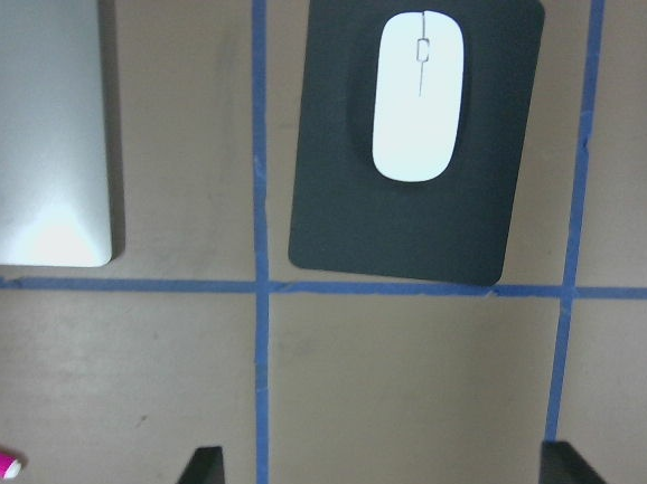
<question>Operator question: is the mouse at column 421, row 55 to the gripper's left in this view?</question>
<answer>No</answer>
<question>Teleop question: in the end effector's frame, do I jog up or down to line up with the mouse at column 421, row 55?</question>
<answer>Move up.</answer>
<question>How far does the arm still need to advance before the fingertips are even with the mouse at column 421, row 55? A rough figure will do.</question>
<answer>Around 20 cm forward.</answer>
